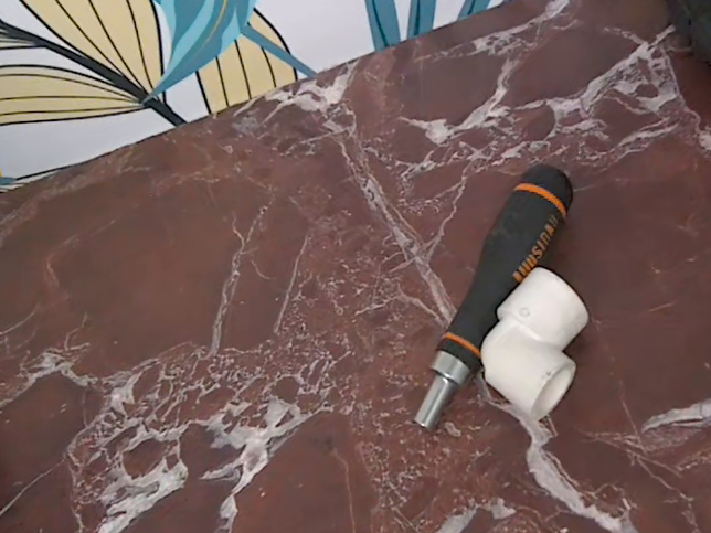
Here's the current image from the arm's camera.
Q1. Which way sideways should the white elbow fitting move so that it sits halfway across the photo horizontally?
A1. left

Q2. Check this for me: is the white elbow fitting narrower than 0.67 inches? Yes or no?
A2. no

